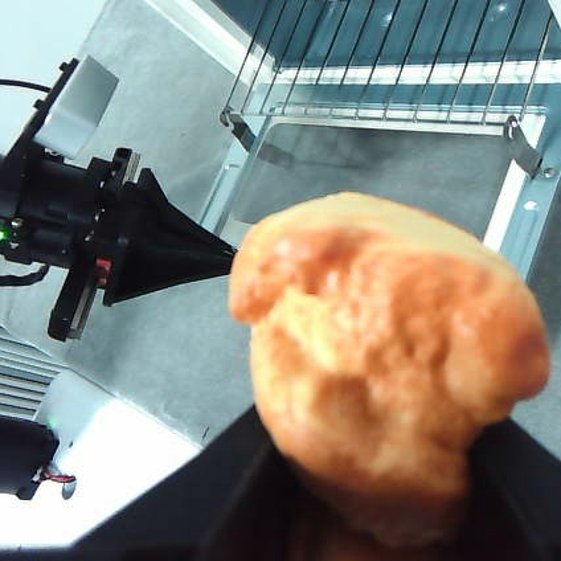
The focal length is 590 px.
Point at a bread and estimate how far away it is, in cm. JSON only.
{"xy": [385, 356], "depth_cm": 7.9}
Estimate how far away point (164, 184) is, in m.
0.614
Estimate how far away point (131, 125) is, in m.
0.699
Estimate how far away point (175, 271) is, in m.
0.371
